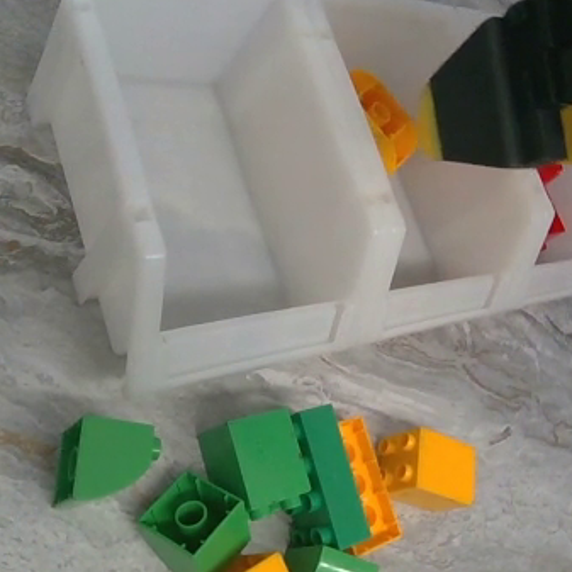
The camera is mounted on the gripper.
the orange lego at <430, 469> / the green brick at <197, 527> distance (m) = 0.125
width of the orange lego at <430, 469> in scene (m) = 0.050
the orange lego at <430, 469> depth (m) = 0.331
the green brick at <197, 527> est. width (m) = 0.038
